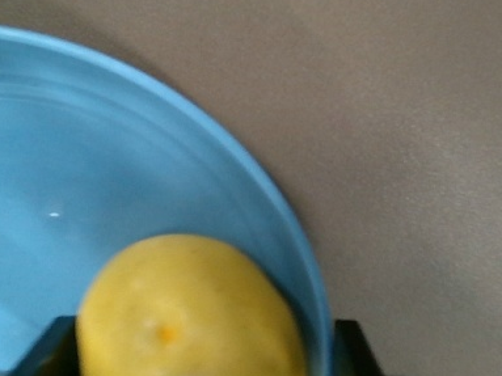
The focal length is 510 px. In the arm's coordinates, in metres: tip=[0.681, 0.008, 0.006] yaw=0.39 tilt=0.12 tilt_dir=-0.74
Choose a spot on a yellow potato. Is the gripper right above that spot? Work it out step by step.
Yellow potato: pixel (194, 367)
Spot straight below the gripper: (209, 337)
Gap right in the image ≈ -0.003 m
Gap up in the image ≈ 0.020 m (measured in the arm's xy plane; from this camera angle, the point appears below the landing spot)
Image right, in the arm's axes = (cos(yaw), sin(yaw)) = (cos(0.39), sin(0.39)) = (0.925, 0.380)
Image up, in the arm's axes = (-sin(yaw), cos(yaw)) = (-0.380, 0.925)
Move = gap right × image right + gap up × image up = -0.003 × (0.925, 0.380) + 0.020 × (-0.380, 0.925) = (-0.010, 0.017) m
New position = tip + move = (0.681, 0.008) + (-0.010, 0.017) = (0.671, 0.025) m
Distance to move = √((-0.010)² + 0.017²) = 0.01972 m
Lined up (within 0.02 m)? 0.01972 < 0.02, so yes
